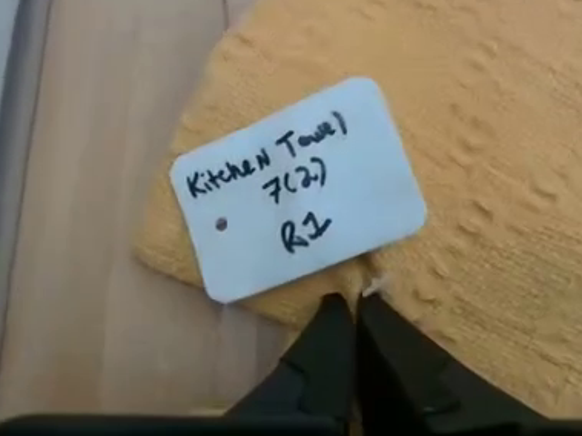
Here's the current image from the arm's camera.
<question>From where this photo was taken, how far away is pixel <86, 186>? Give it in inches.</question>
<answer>5.1</answer>
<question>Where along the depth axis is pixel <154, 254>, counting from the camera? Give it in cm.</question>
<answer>11.8</answer>
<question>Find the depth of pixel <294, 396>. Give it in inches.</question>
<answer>2.5</answer>
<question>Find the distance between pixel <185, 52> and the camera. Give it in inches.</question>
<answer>5.3</answer>
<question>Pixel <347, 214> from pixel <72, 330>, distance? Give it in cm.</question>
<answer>7.1</answer>
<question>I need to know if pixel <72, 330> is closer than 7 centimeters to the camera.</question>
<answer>no</answer>
